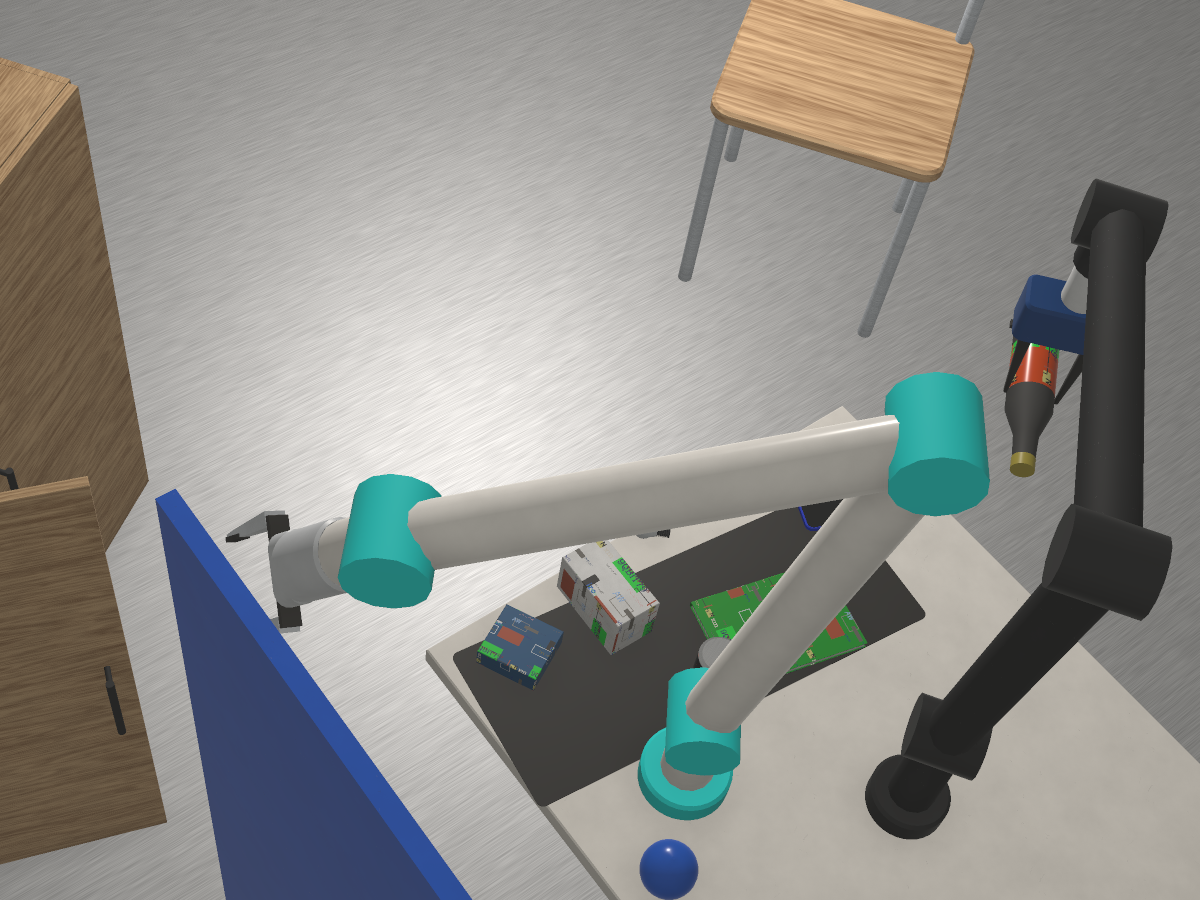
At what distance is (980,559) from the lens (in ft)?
7.127

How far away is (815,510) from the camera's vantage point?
2.176 meters

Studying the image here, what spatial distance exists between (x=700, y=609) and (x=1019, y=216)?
71.23 inches

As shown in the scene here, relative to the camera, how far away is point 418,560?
1425 millimetres

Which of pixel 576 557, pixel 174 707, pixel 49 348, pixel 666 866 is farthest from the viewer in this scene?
pixel 174 707

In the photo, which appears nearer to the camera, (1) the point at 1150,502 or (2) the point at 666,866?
(2) the point at 666,866

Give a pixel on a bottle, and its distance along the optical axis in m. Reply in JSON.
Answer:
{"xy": [1030, 404], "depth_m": 2.012}

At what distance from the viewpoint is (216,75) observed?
3.484m

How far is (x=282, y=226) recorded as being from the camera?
10.654 ft

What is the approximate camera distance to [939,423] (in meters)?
1.340

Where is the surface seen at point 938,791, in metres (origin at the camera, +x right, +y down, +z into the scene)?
(0.390, 0.393, 1.862)

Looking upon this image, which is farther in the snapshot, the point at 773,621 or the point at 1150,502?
the point at 1150,502

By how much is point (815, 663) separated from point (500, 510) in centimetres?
75.2

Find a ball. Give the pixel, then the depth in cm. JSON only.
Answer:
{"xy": [668, 869], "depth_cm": 179.2}

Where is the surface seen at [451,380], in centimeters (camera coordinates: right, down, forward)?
(-28.2, -13.2, 306.7)

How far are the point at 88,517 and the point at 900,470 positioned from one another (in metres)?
0.948

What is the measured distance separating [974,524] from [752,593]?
1.058 metres

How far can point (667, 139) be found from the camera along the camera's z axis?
3.535m

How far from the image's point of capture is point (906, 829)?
1.893 m
